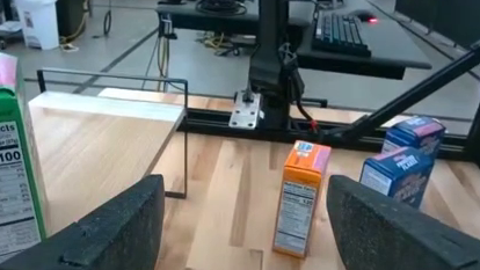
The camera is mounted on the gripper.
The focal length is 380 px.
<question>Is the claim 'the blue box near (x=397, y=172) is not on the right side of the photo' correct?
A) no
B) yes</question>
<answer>A)</answer>
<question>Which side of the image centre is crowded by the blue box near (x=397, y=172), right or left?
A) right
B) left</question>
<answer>A)</answer>
